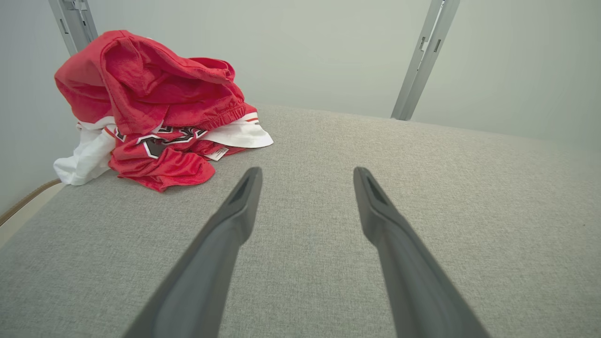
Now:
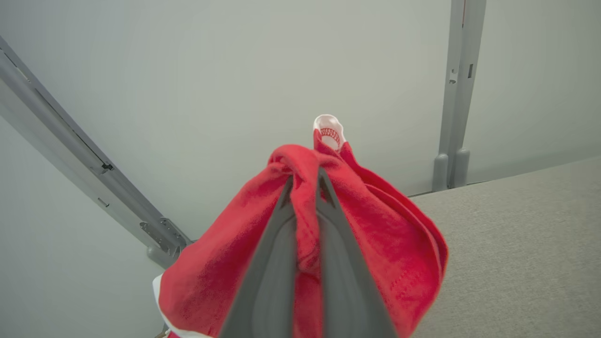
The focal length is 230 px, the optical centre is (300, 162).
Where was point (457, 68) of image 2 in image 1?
[428, 39]
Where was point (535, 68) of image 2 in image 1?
[484, 65]
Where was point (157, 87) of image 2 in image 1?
out of view
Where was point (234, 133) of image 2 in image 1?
[223, 20]
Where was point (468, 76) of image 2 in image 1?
[434, 50]
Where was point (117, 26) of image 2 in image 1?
out of view
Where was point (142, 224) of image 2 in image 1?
hidden
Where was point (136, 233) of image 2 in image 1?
hidden
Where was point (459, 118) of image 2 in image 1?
[416, 87]
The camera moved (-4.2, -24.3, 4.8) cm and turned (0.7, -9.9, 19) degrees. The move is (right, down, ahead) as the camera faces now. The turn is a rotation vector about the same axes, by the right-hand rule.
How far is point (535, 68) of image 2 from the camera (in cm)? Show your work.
In image 1: (484, 65)
Lens distortion: too large to triangulate
Estimated depth ≈ 54.7 cm
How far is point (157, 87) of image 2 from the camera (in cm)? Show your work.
In image 1: out of view, so can't triangulate
Estimated depth ≈ 56.1 cm
